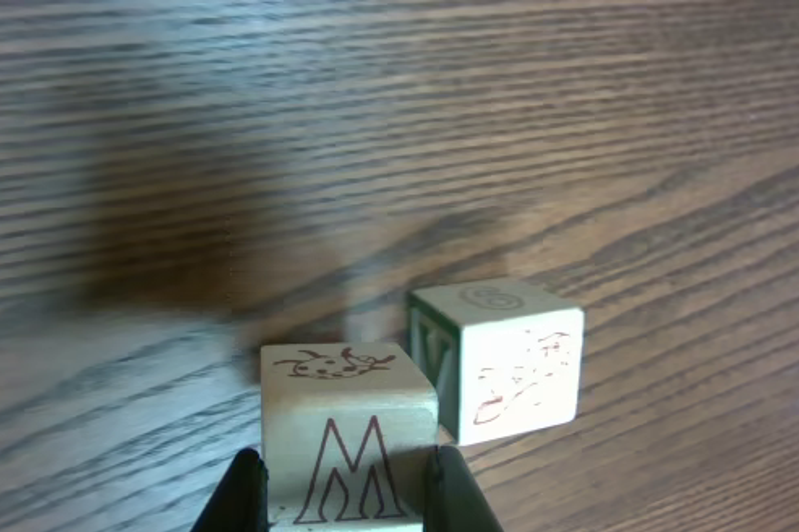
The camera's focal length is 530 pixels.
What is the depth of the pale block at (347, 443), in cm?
9.3
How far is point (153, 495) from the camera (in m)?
0.14
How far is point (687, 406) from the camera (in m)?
0.18
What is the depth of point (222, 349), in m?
0.13
